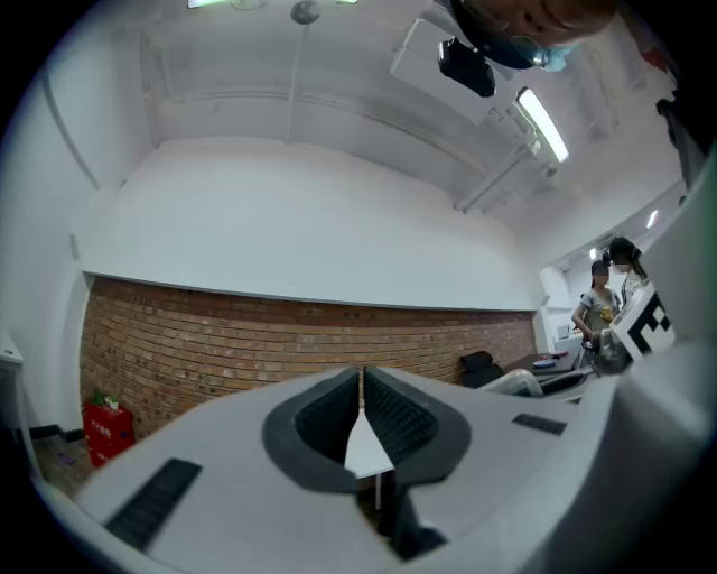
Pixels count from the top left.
<question>Tell me how far into the scene the spot at <314, 161> sits, measured from the camera.</question>
<answer>135 cm.</answer>
<question>What is the Euclidean distance between the spot at <314, 161> and the spot at <398, 135>?</question>
<answer>92 cm.</answer>
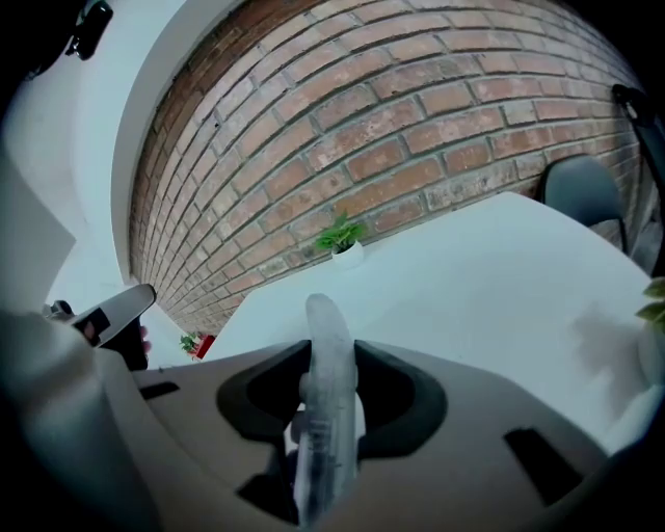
<question>Tell me how far into the scene the spot at <423, 240> sits, measured from the camera.</question>
<answer>26 cm.</answer>
<question>What is the Euclidean distance between the spot at <370, 124> and the spot at <298, 185>?</question>
<answer>18 cm.</answer>
